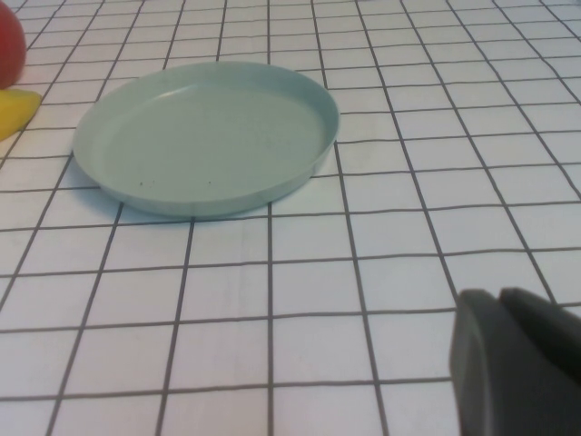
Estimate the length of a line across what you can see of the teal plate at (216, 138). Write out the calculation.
True size ≈ 18.8 cm
Edge pixels: (73, 139), (333, 139)
Apparent size = 333 − 73 = 260 px
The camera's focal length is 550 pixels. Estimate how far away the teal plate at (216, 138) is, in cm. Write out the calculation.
Distance = focal length × true size / apparent size = 550 × 18.8 / 260 = 39.8 cm
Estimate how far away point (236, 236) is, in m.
0.347
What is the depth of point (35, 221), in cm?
36.4
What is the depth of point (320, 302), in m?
0.304
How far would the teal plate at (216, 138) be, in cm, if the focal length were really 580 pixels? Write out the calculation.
Distance = focal length × true size / apparent size = 580 × 18.8 / 260 = 41.9 cm
